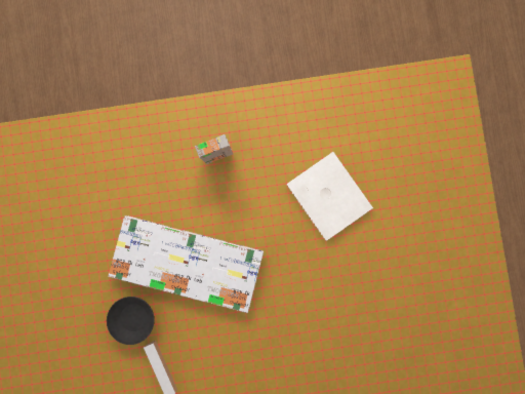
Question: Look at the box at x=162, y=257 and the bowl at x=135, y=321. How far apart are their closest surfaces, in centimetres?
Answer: 2.2

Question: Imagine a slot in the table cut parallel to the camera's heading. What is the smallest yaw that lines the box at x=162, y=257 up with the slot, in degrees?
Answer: 80

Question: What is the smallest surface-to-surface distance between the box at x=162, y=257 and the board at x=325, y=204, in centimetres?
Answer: 10.5

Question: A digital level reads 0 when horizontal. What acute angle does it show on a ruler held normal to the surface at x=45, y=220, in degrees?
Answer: 90

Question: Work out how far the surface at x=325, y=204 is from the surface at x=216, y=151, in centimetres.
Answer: 22.1

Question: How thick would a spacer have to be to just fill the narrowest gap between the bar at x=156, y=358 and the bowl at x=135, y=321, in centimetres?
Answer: 1.3

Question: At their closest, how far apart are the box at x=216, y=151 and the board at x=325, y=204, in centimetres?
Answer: 11.3

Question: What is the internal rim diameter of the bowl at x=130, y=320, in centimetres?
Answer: 8.2

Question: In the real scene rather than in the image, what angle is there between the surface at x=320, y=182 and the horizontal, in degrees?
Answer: 1

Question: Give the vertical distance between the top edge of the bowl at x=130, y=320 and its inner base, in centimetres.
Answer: 1.8

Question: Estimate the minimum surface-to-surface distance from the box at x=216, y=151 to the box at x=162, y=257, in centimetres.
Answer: 12.9

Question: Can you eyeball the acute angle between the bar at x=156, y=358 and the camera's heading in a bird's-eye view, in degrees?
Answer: 29

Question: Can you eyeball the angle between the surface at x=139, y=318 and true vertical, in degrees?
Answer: 90

